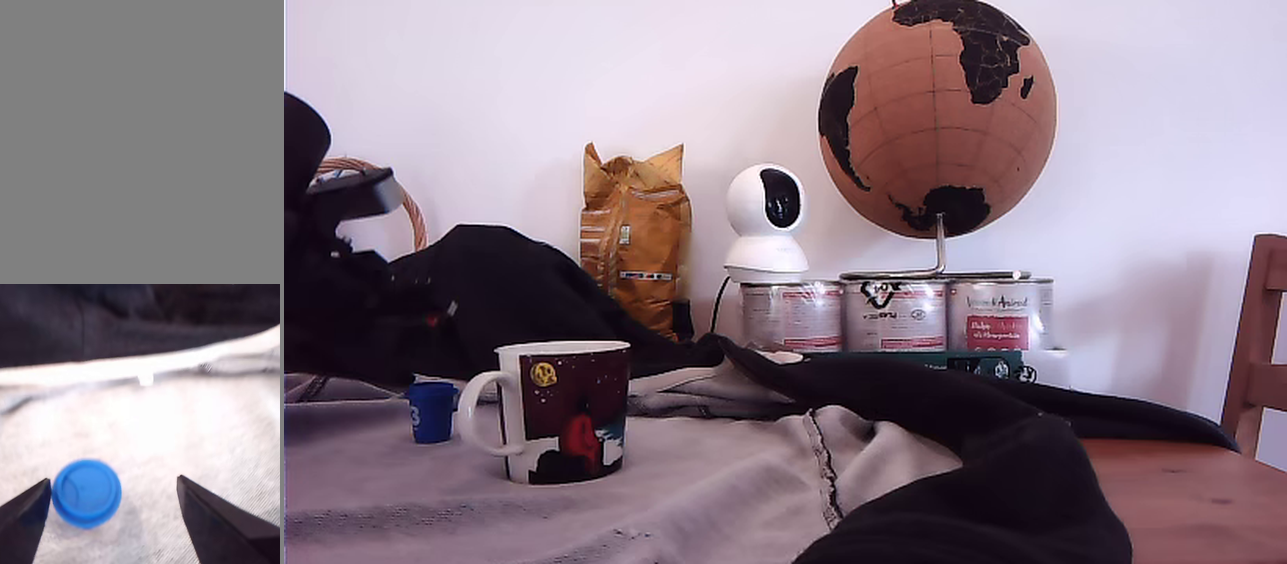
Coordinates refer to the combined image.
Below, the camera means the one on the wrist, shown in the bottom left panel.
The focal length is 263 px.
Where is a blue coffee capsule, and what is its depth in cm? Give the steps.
Position in the image: (86, 492)
Opposite edges: (61, 518), (111, 468)
Size in pixels = sqrt((111 - 61)^2 + (518 - 468)^2) = 71 px
Actual size ≈ 3.7 cm
Distance = focal length * actual size / size in pixels = 263 * 3.7 / 71 = 13.7 cm
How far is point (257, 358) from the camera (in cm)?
23.2
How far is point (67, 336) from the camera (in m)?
0.193
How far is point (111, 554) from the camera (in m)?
0.156
